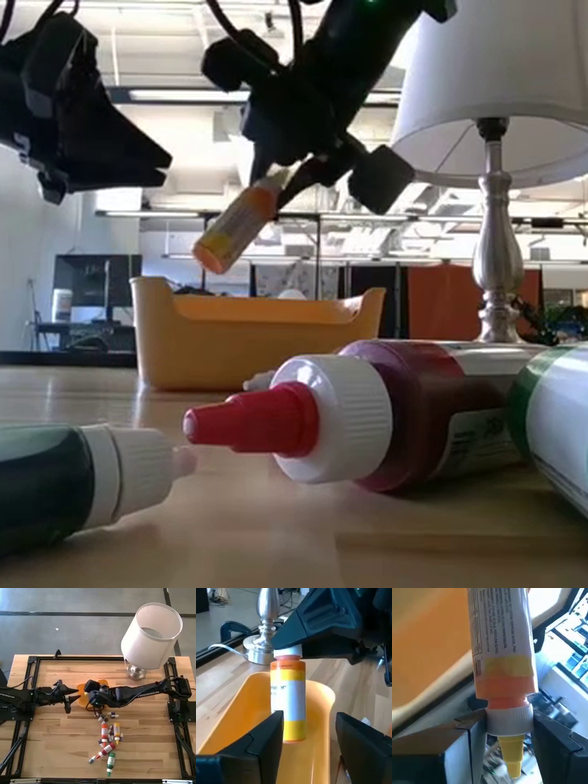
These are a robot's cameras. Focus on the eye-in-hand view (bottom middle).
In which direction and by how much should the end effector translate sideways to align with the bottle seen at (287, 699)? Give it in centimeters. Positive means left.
1.9
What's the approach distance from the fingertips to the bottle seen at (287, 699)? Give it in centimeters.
4.8
